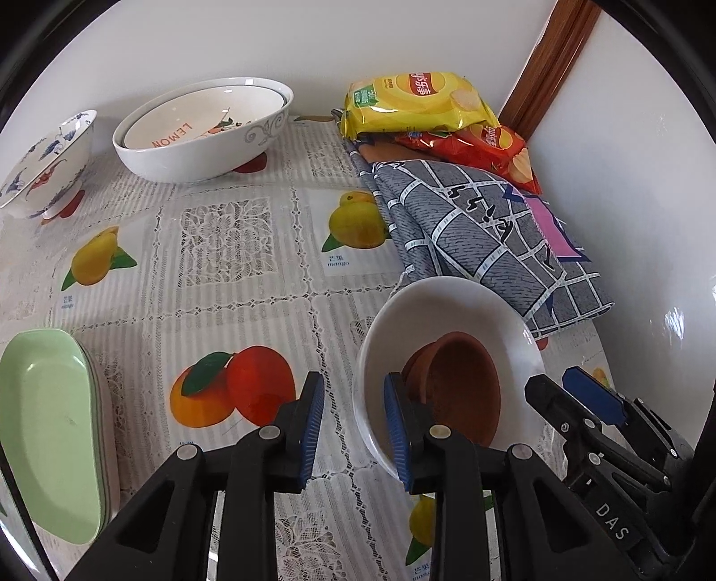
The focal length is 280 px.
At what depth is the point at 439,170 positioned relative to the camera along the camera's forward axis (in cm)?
23.0

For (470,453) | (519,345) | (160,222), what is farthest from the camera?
(160,222)

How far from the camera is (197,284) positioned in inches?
6.97

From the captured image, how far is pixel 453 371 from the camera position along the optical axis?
0.462 feet

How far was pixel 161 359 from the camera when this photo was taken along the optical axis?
149 millimetres

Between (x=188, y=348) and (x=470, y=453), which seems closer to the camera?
(x=470, y=453)

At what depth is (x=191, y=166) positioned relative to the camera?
177mm

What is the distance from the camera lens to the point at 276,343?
173mm

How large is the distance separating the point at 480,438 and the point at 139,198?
346mm

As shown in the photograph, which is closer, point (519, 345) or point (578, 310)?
point (519, 345)

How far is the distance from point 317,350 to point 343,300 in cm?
4.3

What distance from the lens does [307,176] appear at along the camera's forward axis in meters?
0.252

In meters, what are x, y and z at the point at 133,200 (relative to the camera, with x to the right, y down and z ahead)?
(-0.222, -0.112, 0.195)

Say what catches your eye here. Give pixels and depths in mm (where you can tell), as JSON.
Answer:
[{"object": "folded grey checked cloth", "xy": [487, 241], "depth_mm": 164}, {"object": "small brown clay bowl", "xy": [461, 389], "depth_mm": 140}, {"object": "blue-patterned bowl", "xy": [44, 165]}, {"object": "large white bowl", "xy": [201, 134]}]

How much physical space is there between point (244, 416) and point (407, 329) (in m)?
0.109

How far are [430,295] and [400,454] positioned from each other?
94mm

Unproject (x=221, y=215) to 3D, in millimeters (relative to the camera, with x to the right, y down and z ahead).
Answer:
(-112, -81, 204)

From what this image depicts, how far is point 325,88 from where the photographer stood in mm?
304
